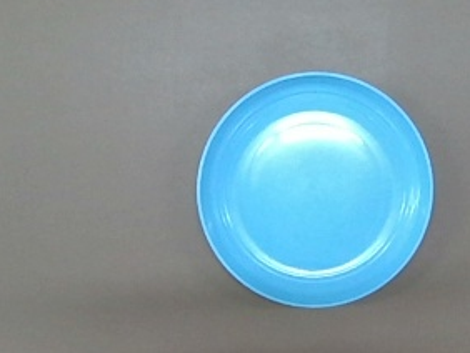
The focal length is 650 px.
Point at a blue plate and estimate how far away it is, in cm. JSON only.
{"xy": [314, 180], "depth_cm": 55.8}
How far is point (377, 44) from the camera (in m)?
0.55
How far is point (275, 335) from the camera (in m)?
0.58
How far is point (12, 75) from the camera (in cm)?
55.4
